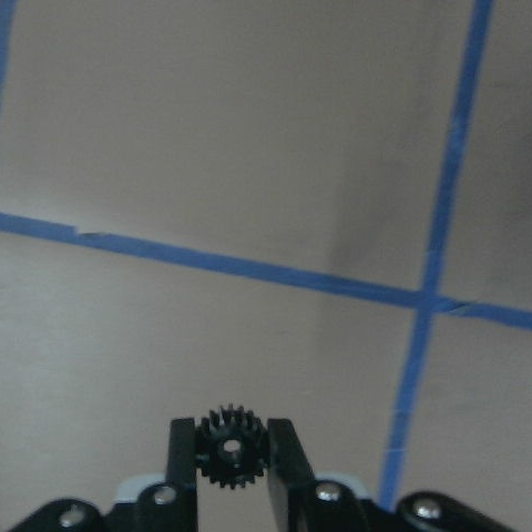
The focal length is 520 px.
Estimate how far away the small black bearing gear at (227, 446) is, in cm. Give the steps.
Actual span: about 1.9 cm
Opposite edges: (196, 446), (266, 446)
Span in the image = 266 - 196 = 70 px
Depth = focal length * actual span / span in the image = 520 * 1.9 / 70 = 14.1 cm
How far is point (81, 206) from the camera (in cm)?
28.0
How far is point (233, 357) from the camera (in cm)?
28.4
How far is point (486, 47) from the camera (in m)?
0.266
